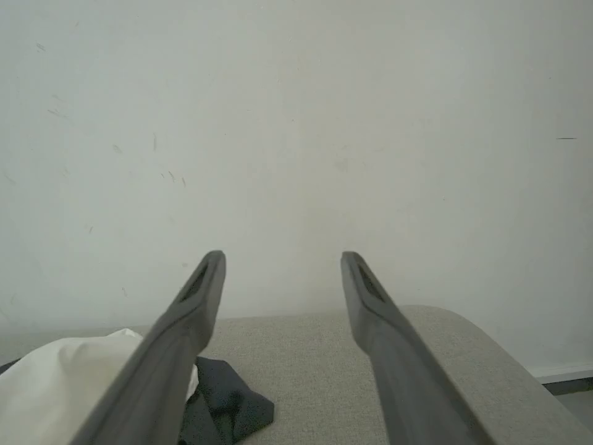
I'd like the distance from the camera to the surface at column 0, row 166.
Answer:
The depth is 46.3 centimeters.
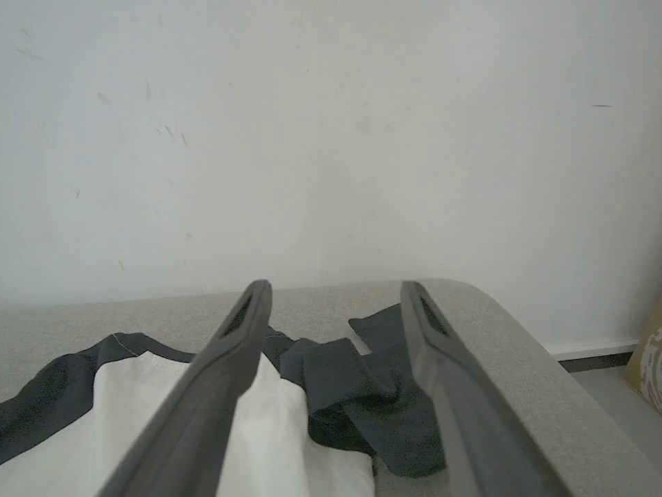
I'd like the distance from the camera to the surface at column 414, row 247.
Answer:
The depth is 59.3 centimeters.
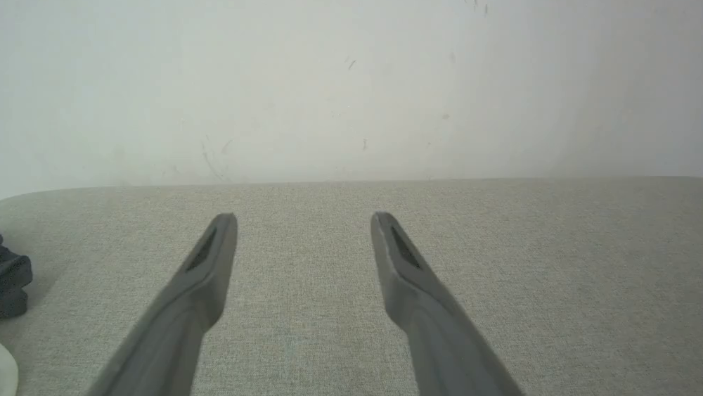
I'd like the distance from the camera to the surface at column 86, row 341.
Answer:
The depth is 22.9 centimeters.
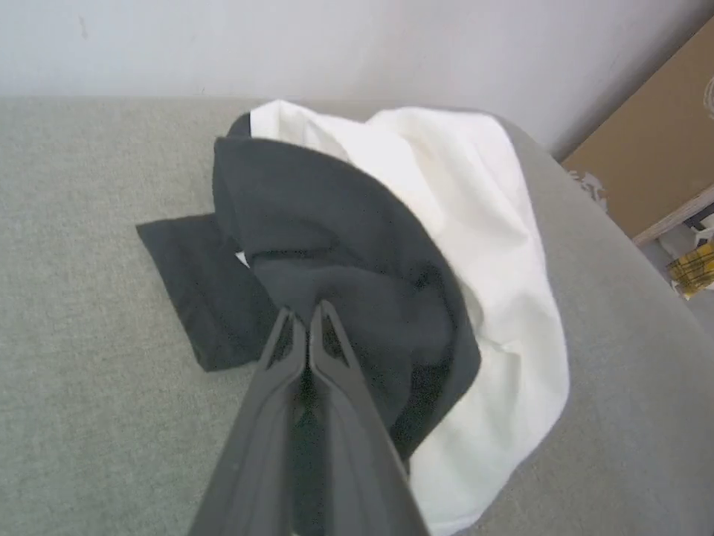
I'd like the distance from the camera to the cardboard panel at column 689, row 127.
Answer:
The depth is 69.8 centimeters.
